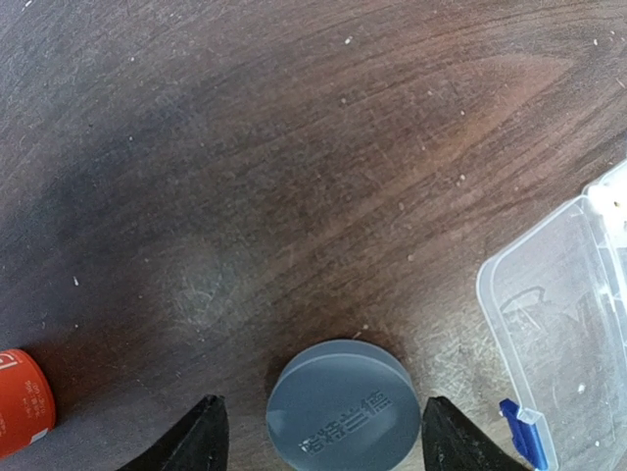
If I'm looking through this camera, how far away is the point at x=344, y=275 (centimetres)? Roughly 11.5 cm
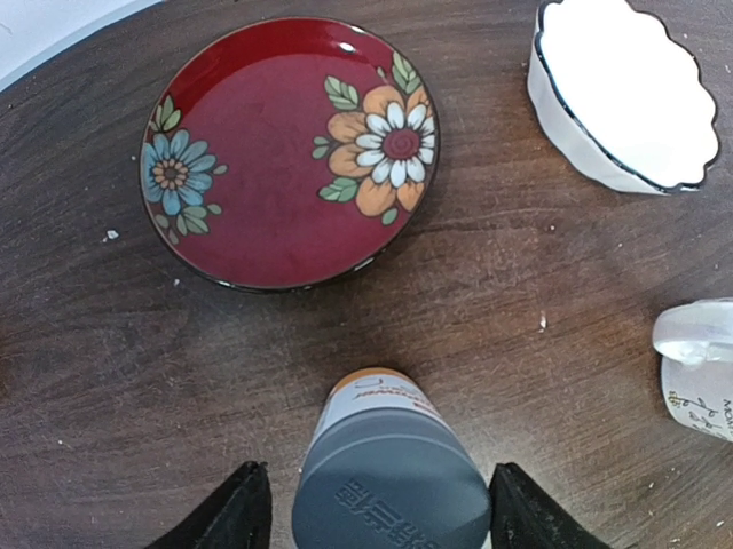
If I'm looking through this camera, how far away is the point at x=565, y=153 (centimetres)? Roughly 19.7 cm
